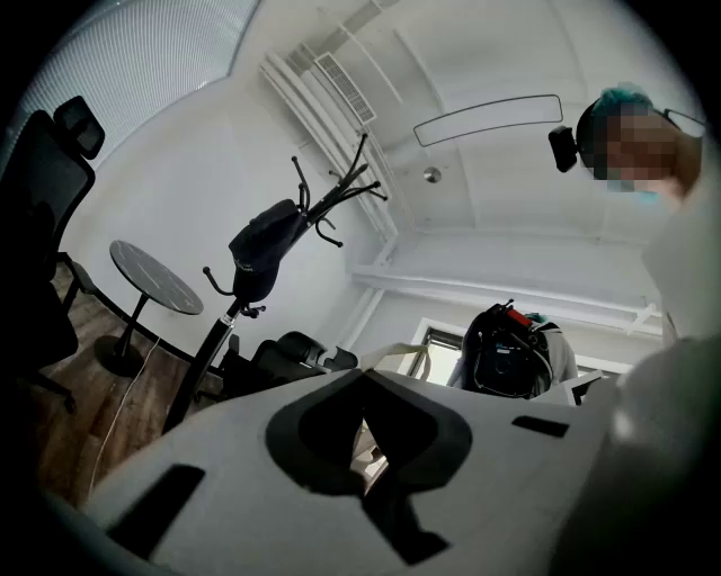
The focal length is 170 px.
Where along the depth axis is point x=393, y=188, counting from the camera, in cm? Approximately 218 centimetres
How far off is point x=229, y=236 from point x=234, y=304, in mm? Approximately 1444 millimetres
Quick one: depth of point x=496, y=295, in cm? Approximately 126 centimetres
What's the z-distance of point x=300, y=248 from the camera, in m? Approximately 1.92 metres
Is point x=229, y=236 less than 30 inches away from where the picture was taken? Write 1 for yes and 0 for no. 0
